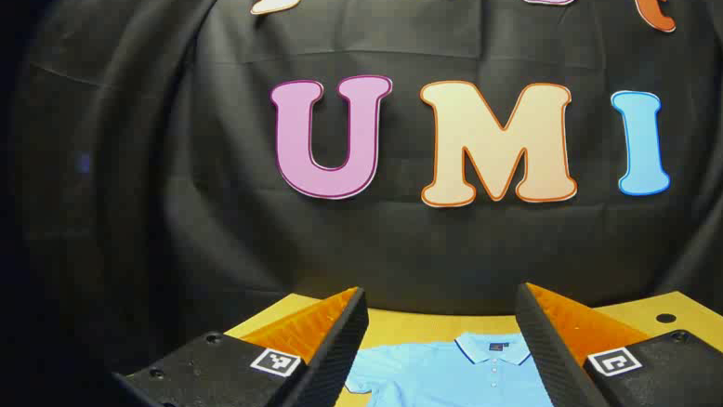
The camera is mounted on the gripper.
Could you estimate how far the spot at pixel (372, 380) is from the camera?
The depth is 43.2 cm.
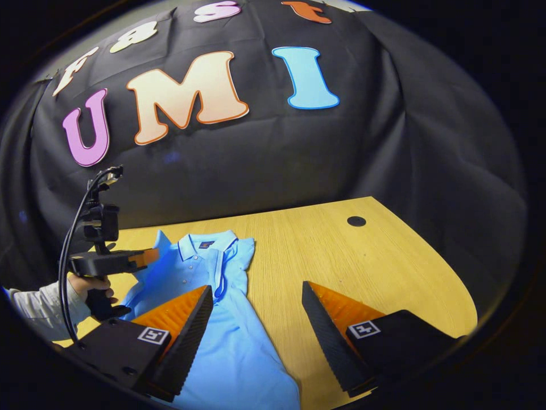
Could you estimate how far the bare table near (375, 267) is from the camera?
The depth is 31.6 cm.
